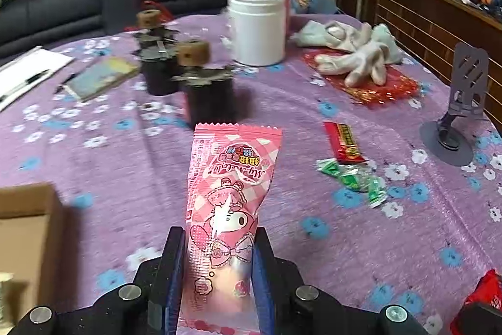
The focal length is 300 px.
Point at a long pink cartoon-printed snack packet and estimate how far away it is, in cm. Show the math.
Location: (227, 206)
Endpoints: (185, 224), (256, 232)
Size in pixels = sqrt((256 - 185)^2 + (232 - 224)^2) = 71 px
Actual size ≈ 2.7 cm
Depth = focal length * actual size / size in pixels = 300 * 2.7 / 71 = 11.4 cm
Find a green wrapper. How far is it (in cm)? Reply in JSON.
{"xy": [353, 176], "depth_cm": 24.6}
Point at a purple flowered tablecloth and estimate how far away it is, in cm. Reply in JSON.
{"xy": [132, 163], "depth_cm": 29.4}
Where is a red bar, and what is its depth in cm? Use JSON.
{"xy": [343, 140], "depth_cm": 27.9}
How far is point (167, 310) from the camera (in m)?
0.07
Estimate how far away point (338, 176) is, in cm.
25.9
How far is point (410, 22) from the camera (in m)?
0.89
